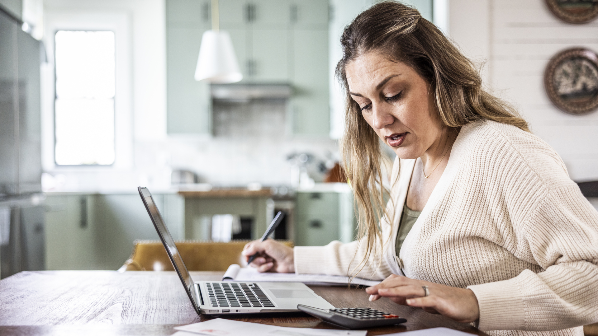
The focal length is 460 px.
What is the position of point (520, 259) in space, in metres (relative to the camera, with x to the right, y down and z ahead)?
(0.45, 0.19, 0.93)

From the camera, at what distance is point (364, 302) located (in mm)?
929

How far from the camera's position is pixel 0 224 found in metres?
2.60

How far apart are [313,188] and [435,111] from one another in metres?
3.44

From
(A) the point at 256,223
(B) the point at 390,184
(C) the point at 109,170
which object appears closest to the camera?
(B) the point at 390,184

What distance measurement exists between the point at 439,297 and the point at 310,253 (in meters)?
0.57

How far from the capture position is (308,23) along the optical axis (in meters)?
4.82

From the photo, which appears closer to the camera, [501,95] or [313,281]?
[313,281]

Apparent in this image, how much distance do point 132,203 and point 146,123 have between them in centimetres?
103

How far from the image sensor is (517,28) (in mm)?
2566

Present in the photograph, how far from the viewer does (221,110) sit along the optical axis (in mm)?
5145

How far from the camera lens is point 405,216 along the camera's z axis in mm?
1196

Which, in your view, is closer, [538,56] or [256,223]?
[538,56]

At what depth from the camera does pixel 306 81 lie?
190 inches

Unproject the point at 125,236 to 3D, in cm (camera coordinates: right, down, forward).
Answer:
(-168, 67, 443)

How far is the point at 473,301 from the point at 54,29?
5394 millimetres

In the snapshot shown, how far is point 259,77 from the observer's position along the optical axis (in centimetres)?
480

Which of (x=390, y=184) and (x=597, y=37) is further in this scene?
(x=597, y=37)

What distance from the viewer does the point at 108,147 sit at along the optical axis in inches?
198

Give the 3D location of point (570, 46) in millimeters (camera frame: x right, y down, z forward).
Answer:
(1552, -697, 2623)

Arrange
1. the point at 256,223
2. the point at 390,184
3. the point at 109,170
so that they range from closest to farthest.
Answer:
1. the point at 390,184
2. the point at 256,223
3. the point at 109,170

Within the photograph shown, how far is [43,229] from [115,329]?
291 cm

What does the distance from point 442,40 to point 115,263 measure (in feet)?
13.7
